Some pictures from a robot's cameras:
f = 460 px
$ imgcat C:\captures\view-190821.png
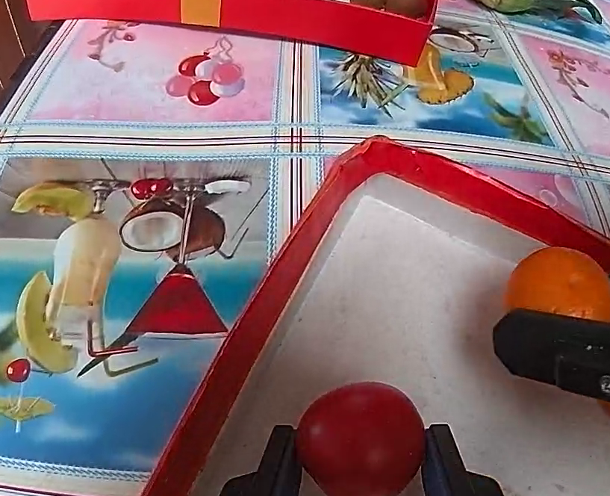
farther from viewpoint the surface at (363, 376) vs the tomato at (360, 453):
The surface at (363, 376).
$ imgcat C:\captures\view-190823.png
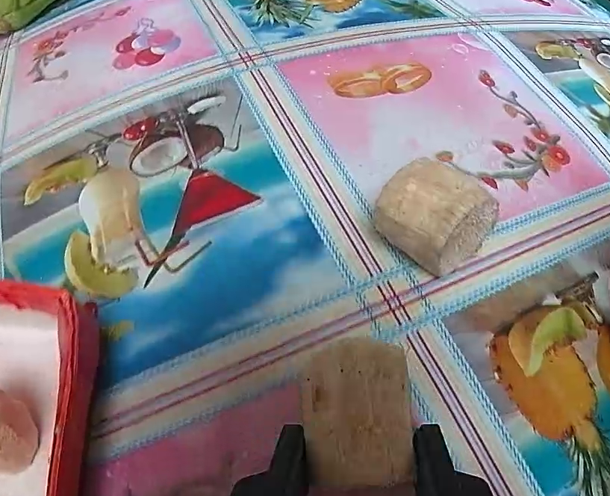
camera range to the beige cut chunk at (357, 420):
10.0 cm.
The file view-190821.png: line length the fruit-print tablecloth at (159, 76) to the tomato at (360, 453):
20.6 cm.
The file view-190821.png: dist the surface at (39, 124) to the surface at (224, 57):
10.3 cm.
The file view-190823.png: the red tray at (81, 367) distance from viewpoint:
11.3 cm.
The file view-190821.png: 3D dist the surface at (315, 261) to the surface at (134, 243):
7.0 cm.
